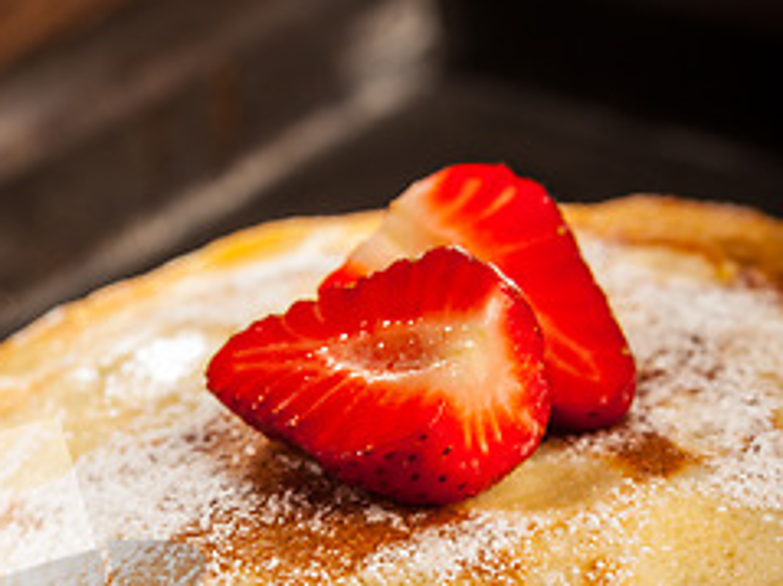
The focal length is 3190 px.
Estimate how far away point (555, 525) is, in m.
0.339
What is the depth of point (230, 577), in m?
0.342
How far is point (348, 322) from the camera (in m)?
0.346
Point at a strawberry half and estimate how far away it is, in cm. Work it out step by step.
Position in the image: (398, 378)
Edges: (208, 378), (545, 381)
Size in the image = √((545 - 208)² + (381 - 378)²) = 337 px
Physical size ≈ 3.6 cm
Depth = focal length × physical size / size in the image = 3190 × 3.6 / 337 = 34.1 cm
